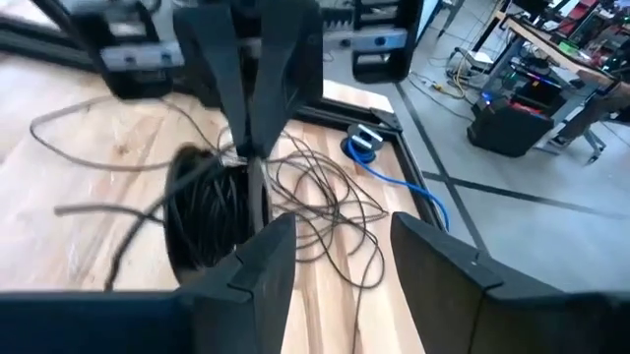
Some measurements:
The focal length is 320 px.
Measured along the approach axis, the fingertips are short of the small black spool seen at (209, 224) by 12 mm.
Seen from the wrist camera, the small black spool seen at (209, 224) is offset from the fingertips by 51 mm to the left.
